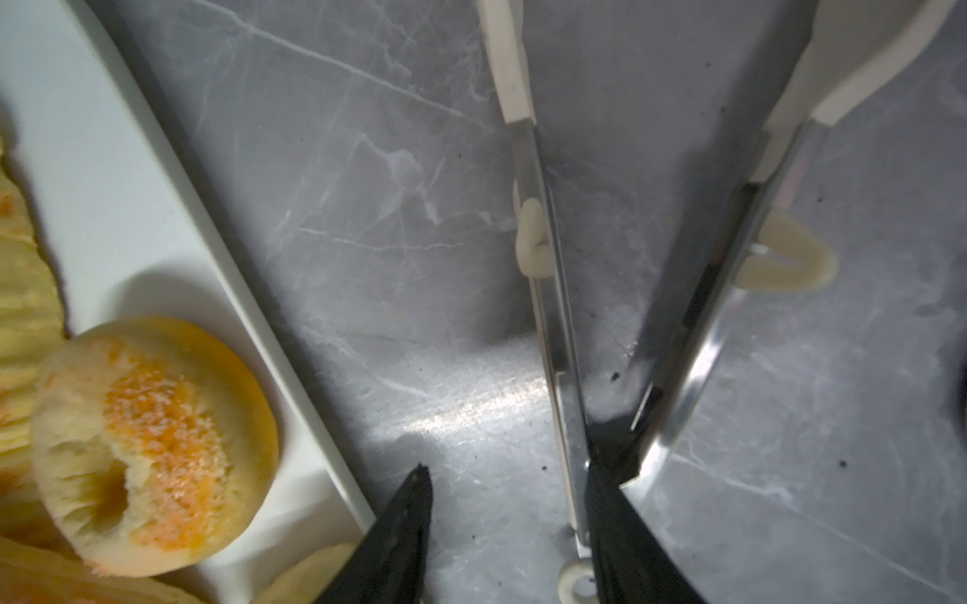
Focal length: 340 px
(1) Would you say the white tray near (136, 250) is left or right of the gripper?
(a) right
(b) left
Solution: b
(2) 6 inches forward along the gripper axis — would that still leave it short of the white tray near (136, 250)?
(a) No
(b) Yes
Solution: a
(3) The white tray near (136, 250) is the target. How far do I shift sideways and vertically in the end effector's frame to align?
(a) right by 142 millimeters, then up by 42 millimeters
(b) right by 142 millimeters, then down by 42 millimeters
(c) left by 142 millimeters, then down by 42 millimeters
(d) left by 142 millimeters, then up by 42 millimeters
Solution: d
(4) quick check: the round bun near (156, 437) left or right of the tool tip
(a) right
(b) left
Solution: b
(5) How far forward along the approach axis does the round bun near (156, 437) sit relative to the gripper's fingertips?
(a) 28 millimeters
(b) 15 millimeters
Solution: b
